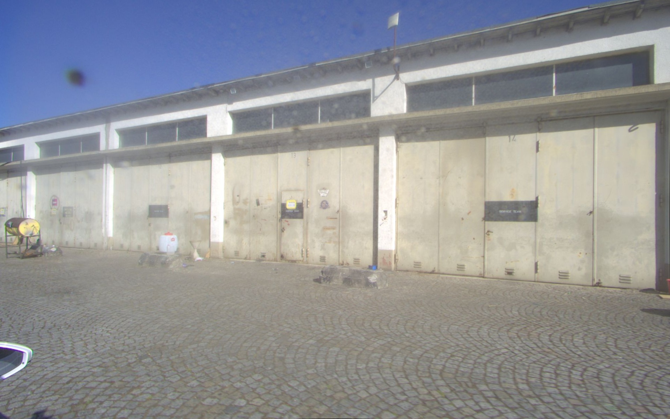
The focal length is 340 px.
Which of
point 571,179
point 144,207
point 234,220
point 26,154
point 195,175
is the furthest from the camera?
point 26,154

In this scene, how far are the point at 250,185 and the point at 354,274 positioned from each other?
18.7 feet

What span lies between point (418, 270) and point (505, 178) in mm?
2986

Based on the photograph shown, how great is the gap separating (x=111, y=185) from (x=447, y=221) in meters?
13.4

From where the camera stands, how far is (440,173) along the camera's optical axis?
869 centimetres

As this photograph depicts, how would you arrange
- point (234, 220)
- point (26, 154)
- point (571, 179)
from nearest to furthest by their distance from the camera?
point (571, 179) < point (234, 220) < point (26, 154)

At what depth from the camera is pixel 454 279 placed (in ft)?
27.1

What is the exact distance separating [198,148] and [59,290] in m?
6.64

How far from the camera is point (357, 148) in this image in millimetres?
9687

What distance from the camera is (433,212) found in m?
8.74

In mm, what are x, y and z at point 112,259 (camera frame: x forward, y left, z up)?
(11410, 7422, -1384)

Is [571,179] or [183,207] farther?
[183,207]

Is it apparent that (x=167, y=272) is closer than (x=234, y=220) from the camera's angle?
Yes

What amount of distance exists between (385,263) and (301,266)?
2589 mm

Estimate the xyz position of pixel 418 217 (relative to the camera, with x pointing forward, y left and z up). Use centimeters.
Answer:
(892, -216, -2)

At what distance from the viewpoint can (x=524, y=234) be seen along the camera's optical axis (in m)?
7.90

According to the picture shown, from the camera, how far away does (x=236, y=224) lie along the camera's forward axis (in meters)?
11.5

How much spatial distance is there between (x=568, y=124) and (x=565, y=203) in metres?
1.68

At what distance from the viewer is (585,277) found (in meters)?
7.36

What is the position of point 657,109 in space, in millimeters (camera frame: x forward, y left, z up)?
(6878, -6464, 2053)

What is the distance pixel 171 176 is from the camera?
1288cm

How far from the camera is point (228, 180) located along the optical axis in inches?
461

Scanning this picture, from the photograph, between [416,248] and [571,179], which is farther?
[416,248]
